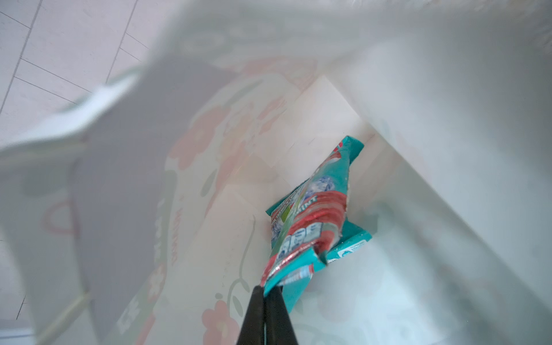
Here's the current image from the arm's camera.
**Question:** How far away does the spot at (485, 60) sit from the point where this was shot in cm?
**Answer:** 20.2

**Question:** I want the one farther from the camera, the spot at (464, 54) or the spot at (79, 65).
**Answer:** spot at (79, 65)

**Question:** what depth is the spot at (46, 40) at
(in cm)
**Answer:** 40.9

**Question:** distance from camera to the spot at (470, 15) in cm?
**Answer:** 22.2

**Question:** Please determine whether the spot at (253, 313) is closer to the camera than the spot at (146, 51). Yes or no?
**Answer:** Yes.

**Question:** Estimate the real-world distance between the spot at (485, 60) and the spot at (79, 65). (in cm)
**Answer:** 71.3

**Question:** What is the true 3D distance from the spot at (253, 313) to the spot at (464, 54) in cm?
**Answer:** 32.3

